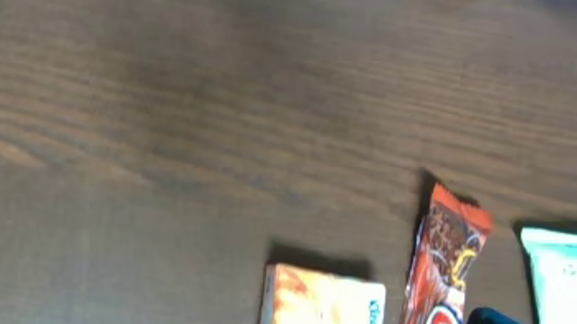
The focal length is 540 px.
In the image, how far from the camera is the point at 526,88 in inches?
17.69

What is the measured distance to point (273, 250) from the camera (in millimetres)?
372

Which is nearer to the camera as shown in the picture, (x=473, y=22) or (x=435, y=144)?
(x=435, y=144)

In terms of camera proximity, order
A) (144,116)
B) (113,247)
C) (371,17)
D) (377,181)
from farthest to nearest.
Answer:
1. (371,17)
2. (377,181)
3. (144,116)
4. (113,247)

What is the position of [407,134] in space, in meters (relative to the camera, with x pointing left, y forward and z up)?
(-0.085, 0.416, 0.020)

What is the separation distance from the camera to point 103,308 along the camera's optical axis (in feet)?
1.10

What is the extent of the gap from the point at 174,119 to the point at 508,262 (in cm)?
25.8

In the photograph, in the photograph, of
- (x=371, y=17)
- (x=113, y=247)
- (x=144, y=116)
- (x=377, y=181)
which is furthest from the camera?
(x=371, y=17)

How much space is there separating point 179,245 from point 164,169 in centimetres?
5.3

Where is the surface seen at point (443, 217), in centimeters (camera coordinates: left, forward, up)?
(-10.1, 37.8, -3.7)

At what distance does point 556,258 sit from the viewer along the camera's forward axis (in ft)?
1.31

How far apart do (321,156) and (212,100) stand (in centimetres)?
8.8

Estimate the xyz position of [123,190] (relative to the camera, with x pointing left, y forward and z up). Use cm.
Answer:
(11.3, 35.4, -2.0)

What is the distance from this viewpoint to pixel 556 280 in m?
0.39

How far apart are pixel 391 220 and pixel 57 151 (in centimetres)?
23.9

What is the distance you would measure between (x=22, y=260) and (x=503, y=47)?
39.4 centimetres

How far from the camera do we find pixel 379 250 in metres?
0.39

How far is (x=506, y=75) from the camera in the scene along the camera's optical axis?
44.8 cm

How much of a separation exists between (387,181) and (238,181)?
10.8cm

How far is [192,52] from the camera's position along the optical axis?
38.8 cm

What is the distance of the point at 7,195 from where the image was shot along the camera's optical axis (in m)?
0.33

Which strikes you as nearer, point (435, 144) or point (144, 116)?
point (144, 116)

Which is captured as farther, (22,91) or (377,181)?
(377,181)
